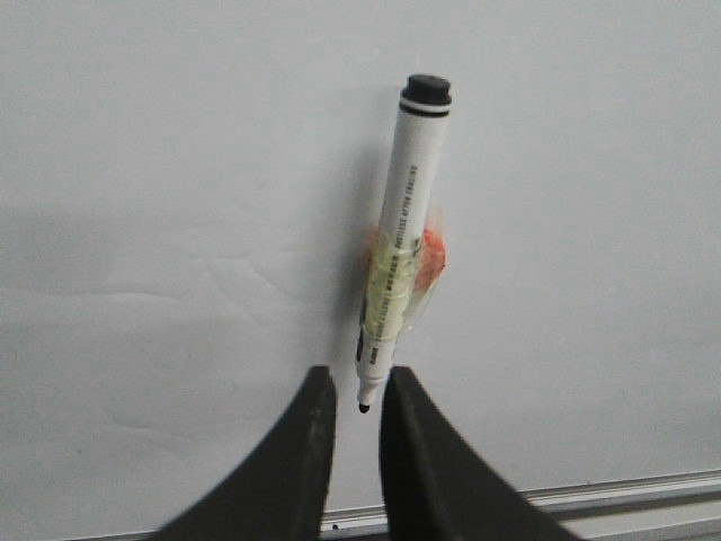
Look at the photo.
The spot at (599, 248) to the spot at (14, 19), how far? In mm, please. 219 mm
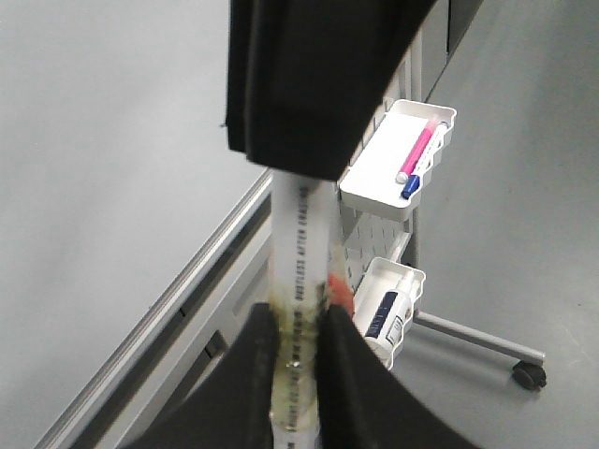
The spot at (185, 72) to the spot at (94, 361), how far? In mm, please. 176 mm
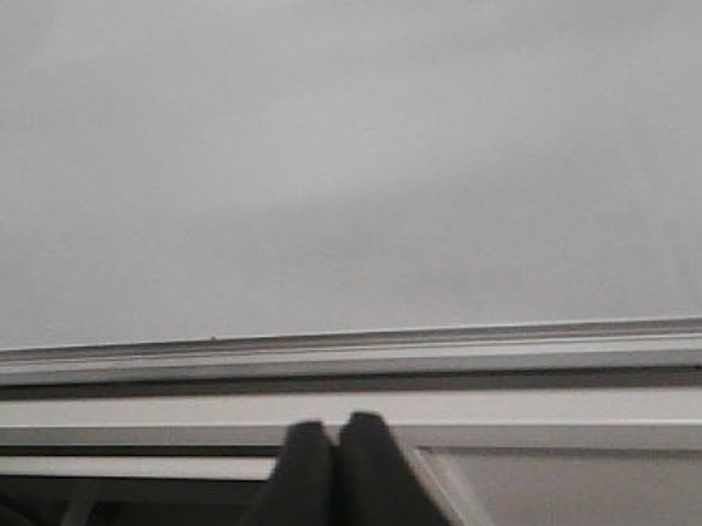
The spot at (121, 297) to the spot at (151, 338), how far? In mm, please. 25 mm
